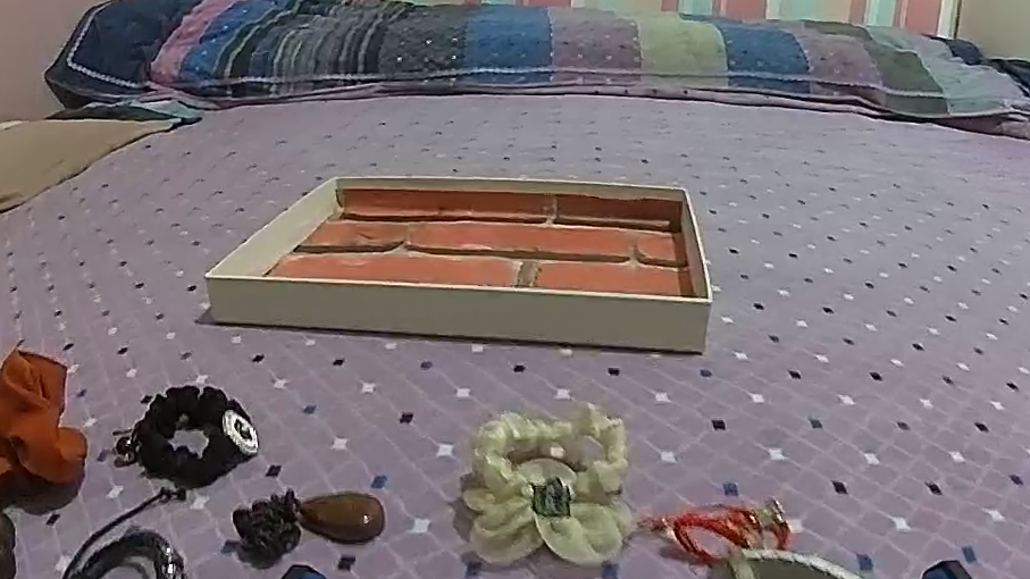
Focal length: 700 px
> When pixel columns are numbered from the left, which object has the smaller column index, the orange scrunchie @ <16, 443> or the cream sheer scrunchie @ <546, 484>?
the orange scrunchie
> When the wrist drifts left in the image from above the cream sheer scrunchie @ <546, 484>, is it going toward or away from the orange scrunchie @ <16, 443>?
toward
